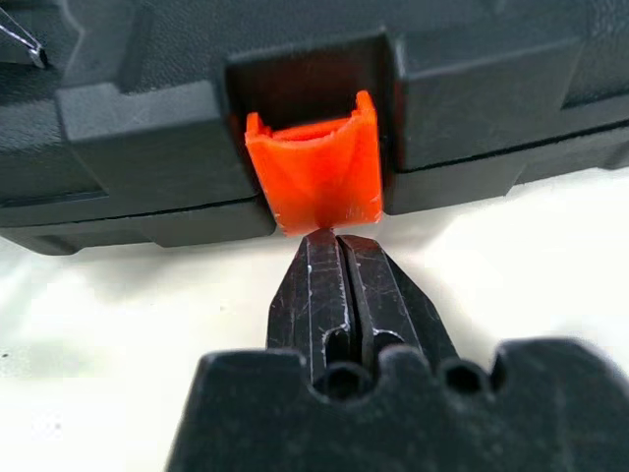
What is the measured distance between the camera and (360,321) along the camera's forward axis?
0.071 metres

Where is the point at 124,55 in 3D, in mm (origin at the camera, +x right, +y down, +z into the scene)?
(-43, -42, 90)

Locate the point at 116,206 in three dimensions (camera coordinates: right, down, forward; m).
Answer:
(-0.051, -0.008, 0.103)

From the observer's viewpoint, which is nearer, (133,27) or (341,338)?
(341,338)

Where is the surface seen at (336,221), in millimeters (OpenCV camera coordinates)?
(8, -4, 110)

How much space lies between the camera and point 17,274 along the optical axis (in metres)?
0.148

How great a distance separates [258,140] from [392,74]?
0.031 m

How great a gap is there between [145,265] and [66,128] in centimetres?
6.5

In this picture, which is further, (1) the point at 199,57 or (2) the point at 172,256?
(2) the point at 172,256

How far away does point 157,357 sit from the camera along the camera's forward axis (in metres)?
0.124

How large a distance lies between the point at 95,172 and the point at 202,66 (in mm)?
36

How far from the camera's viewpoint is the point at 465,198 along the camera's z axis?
0.121 metres

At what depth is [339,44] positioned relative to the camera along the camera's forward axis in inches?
3.22

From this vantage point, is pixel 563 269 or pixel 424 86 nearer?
pixel 424 86

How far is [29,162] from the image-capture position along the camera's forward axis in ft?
0.304

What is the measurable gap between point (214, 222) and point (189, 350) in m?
0.043

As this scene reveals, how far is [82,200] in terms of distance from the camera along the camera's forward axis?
0.332 ft

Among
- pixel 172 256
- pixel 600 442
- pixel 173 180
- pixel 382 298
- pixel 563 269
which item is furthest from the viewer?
pixel 172 256

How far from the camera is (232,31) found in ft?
0.294

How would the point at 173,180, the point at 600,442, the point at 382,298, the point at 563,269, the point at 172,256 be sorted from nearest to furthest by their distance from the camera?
the point at 600,442
the point at 382,298
the point at 173,180
the point at 563,269
the point at 172,256

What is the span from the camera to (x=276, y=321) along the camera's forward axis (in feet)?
0.238

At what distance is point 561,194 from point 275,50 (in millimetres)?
105
